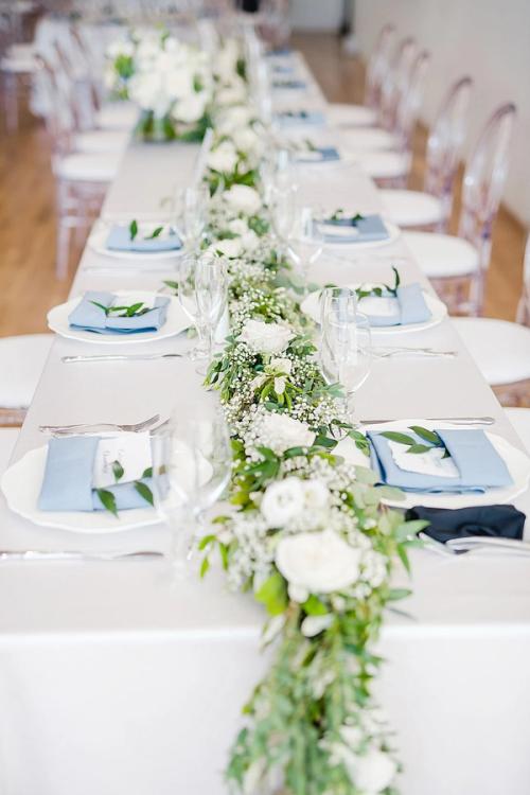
closer to viewer the silver fork @ [98, 427] vs the stemmed glass @ [190, 475]: the stemmed glass
closer to viewer the white dinner plate @ [384, 330] vs the folded napkin @ [462, 458]: the folded napkin
the silver fork @ [98, 427] measured length: 0.19 metres
longest side of the folded napkin @ [462, 458]: 0.20 metres
the silver knife @ [441, 420] distance from lens: 2.34 metres
length (the white dinner plate @ [384, 330]): 0.26 metres
